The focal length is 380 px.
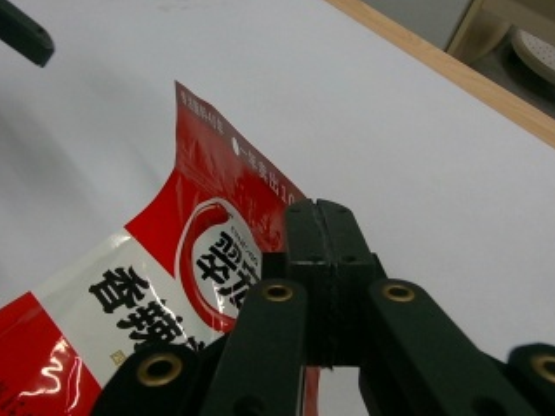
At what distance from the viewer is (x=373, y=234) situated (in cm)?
25.7

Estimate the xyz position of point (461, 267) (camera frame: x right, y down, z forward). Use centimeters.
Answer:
(12.4, 4.0, 25.1)

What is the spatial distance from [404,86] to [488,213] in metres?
0.155

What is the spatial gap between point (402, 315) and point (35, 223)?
0.762 feet

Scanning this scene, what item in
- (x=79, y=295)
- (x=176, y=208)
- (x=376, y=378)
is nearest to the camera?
(x=376, y=378)

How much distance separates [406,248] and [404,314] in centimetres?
20.0

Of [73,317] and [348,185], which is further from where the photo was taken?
[348,185]

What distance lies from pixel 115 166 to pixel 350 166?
171 millimetres

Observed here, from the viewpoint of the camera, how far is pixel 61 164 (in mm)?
256

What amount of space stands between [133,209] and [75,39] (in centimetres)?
20.5

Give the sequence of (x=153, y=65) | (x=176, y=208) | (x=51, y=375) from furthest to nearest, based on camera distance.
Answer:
(x=153, y=65) > (x=176, y=208) > (x=51, y=375)

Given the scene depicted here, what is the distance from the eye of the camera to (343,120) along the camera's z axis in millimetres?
325

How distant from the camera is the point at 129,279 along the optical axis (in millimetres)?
213

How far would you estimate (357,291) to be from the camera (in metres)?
0.080

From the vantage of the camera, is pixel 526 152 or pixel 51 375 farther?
pixel 526 152

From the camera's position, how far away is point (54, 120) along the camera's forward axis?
27.8 cm

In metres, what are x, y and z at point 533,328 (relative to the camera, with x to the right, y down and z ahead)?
(0.158, 0.074, 0.231)

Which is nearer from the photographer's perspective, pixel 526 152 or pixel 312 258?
pixel 312 258

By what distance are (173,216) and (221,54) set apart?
0.193m

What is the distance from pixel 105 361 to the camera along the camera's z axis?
18.6 centimetres

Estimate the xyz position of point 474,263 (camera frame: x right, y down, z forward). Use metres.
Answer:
(0.133, 0.038, 0.254)

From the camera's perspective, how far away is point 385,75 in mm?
377

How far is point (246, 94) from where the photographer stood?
32.8 cm
